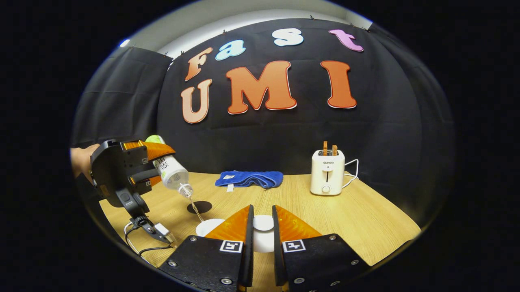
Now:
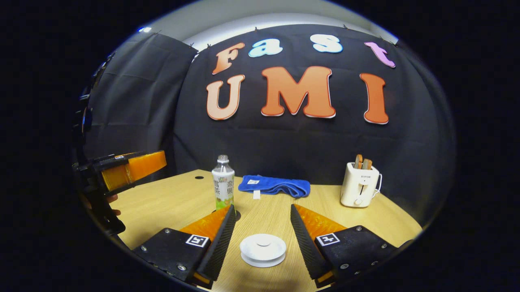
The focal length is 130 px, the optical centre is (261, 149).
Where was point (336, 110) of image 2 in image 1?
[297, 100]
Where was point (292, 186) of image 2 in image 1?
[262, 177]
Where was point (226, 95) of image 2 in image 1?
[197, 100]
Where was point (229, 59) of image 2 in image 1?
[199, 65]
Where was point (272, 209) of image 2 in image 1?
[241, 200]
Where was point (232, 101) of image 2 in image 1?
[203, 104]
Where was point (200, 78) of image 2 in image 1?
[176, 85]
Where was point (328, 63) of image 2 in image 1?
[287, 56]
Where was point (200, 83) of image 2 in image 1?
[175, 90]
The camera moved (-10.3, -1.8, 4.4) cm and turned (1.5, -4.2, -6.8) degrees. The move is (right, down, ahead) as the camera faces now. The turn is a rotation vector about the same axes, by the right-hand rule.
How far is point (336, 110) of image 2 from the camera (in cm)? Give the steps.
Match in image 1: (297, 100)
Lens distortion: too large to triangulate
Estimated depth ~ 49.5 cm
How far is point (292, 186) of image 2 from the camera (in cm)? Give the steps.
Match in image 1: (262, 177)
Lens distortion: too large to triangulate
Estimated depth ~ 50.4 cm
